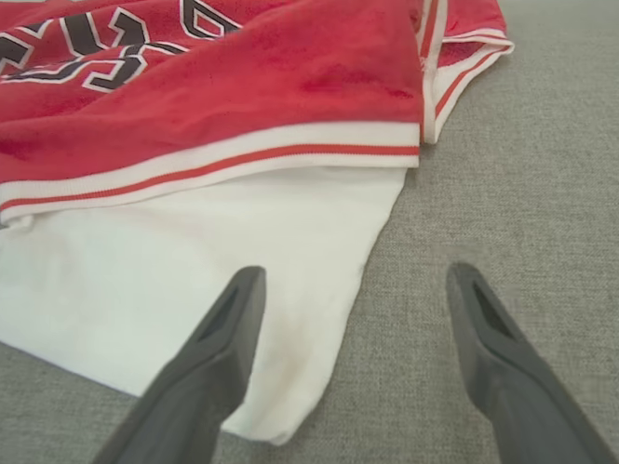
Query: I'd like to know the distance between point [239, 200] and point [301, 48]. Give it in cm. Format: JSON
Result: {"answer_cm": 6.3}
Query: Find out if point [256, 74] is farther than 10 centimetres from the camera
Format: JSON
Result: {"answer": true}
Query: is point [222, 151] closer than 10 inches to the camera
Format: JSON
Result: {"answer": true}
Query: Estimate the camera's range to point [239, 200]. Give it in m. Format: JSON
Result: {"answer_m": 0.189}
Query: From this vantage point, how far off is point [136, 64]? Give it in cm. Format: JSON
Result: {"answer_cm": 23.4}
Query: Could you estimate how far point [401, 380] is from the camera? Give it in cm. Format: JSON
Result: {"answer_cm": 12.9}
